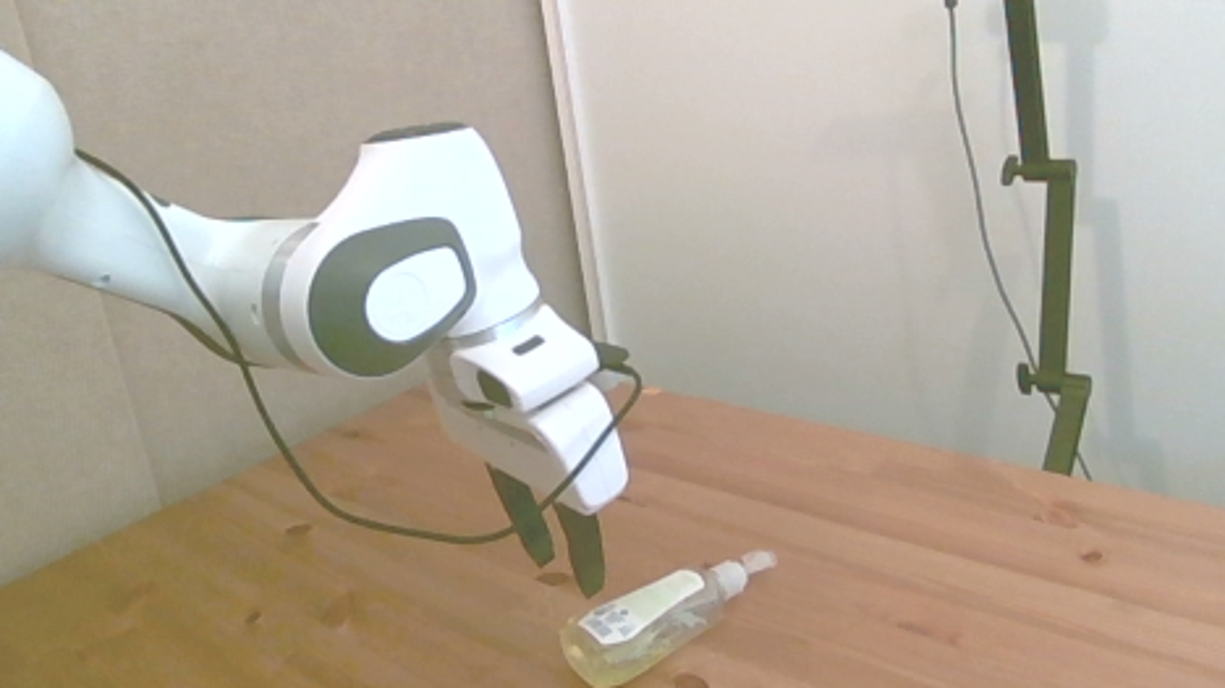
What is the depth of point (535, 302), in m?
0.683
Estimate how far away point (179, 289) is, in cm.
62.1
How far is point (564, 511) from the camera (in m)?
0.703
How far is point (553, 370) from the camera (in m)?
0.640
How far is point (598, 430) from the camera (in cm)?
65.0
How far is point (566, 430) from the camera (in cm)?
63.9
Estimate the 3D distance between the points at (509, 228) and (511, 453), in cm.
16.2
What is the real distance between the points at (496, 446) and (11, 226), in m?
0.361
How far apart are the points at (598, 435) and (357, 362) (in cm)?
15.8
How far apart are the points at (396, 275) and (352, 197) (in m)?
0.062
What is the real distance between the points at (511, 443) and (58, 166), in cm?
34.2
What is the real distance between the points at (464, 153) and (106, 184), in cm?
20.1
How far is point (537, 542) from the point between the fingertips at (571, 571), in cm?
3.4
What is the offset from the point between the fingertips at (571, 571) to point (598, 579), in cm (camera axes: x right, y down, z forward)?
2.1, -0.4, -3.0
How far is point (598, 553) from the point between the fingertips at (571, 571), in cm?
4.9
